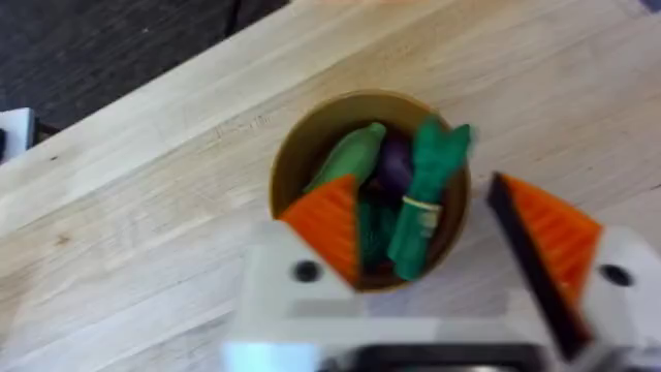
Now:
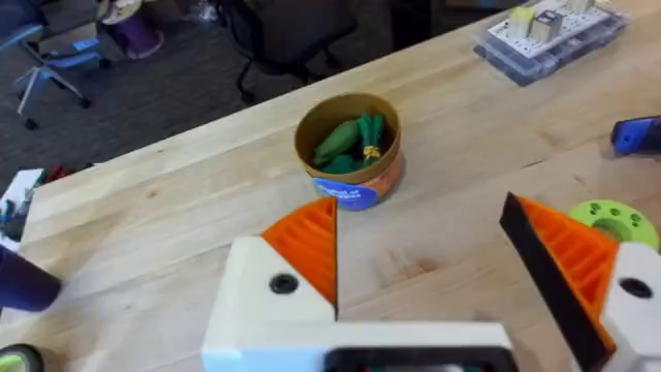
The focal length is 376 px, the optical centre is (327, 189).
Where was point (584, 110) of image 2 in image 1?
out of view
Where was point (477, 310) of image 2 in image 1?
out of view
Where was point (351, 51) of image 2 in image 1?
out of view
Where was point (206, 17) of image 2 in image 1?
out of view
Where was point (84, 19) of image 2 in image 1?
out of view
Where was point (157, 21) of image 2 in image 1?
out of view
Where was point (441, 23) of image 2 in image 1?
out of view
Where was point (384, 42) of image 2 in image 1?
out of view
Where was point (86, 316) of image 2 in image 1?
out of view
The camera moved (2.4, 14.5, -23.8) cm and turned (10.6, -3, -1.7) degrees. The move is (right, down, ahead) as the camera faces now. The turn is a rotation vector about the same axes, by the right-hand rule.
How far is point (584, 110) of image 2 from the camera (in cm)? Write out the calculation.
Same point in image 1: out of view, so can't triangulate
Depth ≈ 51.5 cm
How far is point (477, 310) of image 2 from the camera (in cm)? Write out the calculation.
Same point in image 1: out of view, so can't triangulate
Depth ≈ 44.7 cm
